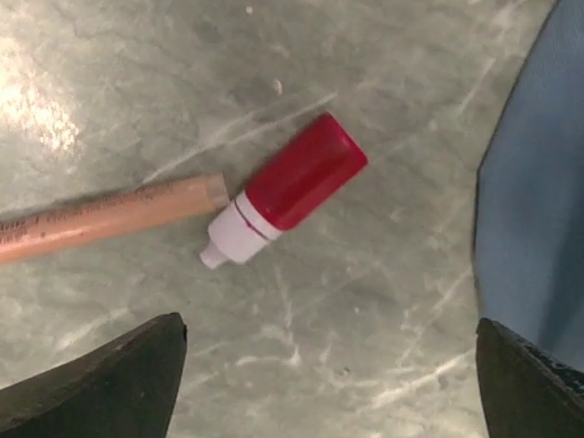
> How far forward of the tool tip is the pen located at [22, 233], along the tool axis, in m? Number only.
0.024
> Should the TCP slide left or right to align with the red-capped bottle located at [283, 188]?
left
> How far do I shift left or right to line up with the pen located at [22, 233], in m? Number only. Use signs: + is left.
0.087
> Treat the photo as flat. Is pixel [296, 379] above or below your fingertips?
below
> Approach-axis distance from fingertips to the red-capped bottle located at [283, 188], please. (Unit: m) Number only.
0.039
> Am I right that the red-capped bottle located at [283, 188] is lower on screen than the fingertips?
no
